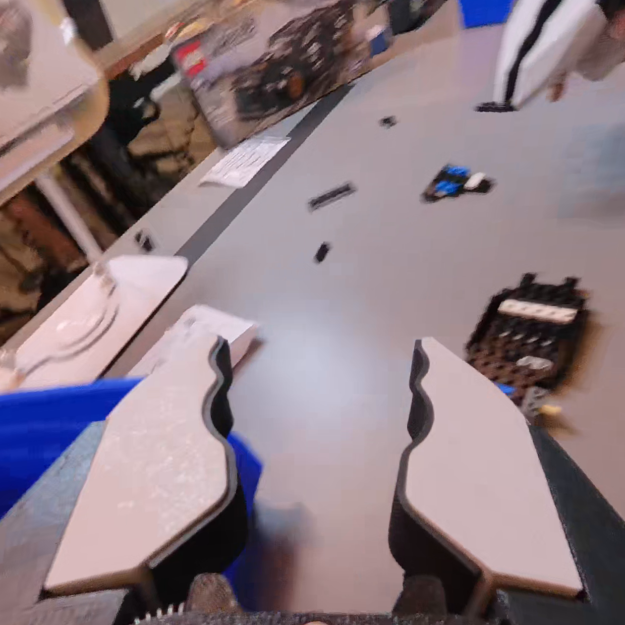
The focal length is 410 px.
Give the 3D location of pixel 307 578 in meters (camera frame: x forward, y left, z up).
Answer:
(0.188, 0.002, -0.135)

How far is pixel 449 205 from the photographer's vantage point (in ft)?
1.20

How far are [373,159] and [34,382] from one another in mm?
424

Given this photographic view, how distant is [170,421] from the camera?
87 mm

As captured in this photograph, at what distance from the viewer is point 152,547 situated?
0.06 meters

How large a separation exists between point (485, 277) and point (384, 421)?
0.426 feet

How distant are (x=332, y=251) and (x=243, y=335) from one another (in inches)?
4.71

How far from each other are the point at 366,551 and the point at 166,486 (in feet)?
0.51

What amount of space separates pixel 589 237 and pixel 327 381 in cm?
20.2

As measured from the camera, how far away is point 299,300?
0.35 m

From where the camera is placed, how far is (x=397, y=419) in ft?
0.77

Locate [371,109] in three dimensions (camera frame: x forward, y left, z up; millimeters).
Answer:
(578, -79, 259)

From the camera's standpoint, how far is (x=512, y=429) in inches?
3.35

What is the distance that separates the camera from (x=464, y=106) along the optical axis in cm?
48.3

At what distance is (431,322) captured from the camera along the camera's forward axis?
27.9 centimetres

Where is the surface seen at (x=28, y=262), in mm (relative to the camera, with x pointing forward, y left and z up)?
(2788, 1850, 292)

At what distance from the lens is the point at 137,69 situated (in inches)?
73.71
